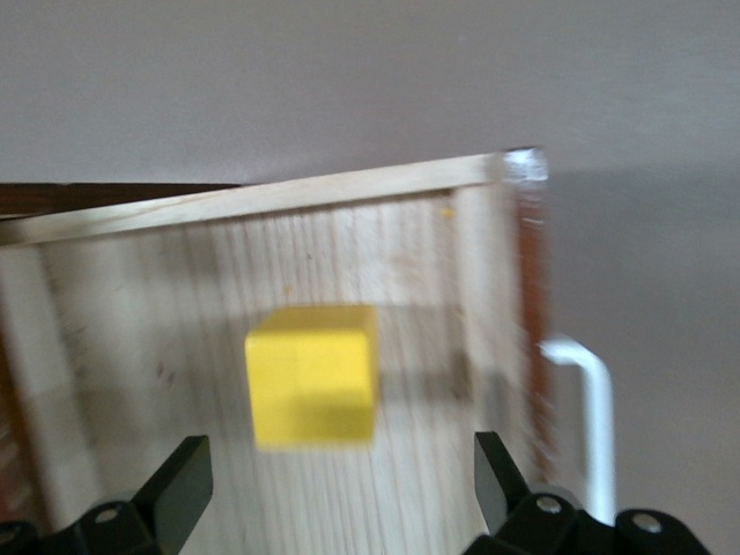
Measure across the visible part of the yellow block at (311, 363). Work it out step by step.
Real size: about 6.1 cm
Edges: (309, 307), (315, 446)
Apparent size = sqrt((315 - 309)^2 + (446 - 307)^2) = 139 px
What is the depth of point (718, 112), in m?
0.274
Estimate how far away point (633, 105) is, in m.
0.281
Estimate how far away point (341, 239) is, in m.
0.212
